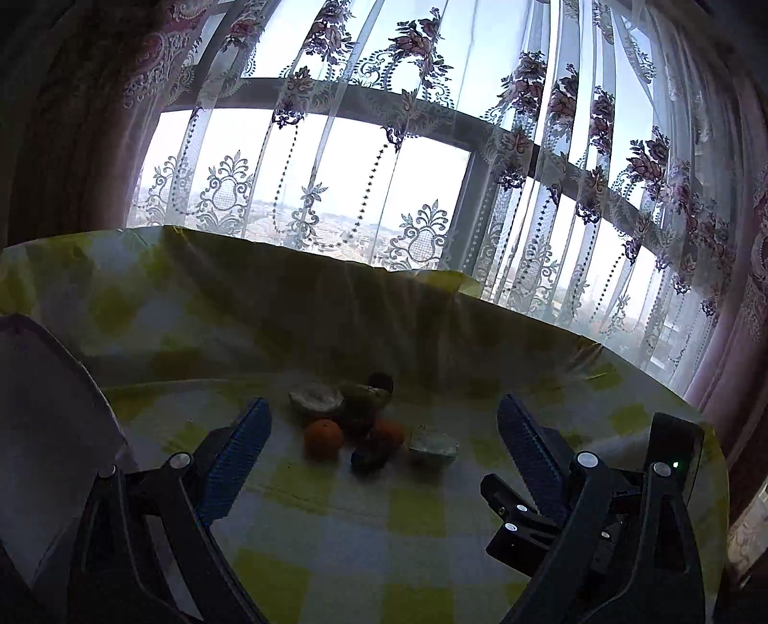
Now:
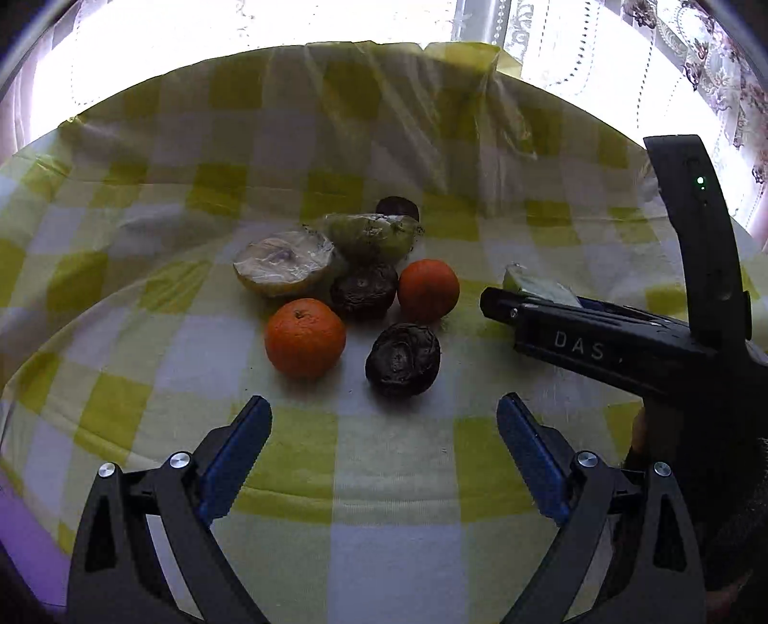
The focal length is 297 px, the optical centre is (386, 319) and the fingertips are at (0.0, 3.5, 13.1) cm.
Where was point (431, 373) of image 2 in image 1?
[382, 461]
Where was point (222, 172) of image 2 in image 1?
[278, 328]
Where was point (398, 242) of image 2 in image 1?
[377, 402]
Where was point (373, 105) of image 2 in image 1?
[377, 310]
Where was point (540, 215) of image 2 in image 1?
[477, 389]
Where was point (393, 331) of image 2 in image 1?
[367, 442]
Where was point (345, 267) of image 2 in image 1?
[347, 409]
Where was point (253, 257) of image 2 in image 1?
[299, 392]
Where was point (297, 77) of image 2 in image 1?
[337, 281]
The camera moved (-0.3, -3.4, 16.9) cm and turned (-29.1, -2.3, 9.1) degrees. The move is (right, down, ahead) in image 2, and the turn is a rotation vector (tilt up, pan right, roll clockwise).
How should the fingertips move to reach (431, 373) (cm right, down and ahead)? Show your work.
In image 1: (382, 461)
Lens distortion: too large to triangulate
Estimated depth ≈ 13.9 cm
Right of the camera = (x − centre x) × depth / focal length = (431 − 386) × 13.9 / 297 = 2.1 cm
Down from the camera = (y − centre y) × depth / focal length = (373 − 319) × 13.9 / 297 = 2.5 cm
Offset = (right, down, depth) − fingertips = (2.1, 2.5, 13.9) − (0.0, 3.5, 13.1) = (2.1, -1.0, 0.8) cm
Between the fingers? maybe
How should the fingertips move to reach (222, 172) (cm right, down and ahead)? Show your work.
In image 1: (278, 328)
Lens distortion: too large to triangulate
Estimated depth ≈ 22.3 cm
Right of the camera ≈ -15.5 cm
Down from the camera ≈ -13.9 cm
Offset = (right, down, depth) − fingertips = (-15.5, -13.9, 22.3) − (0.0, 3.5, 13.1) = (-15.5, -17.4, 9.2) cm
Between the fingers? no
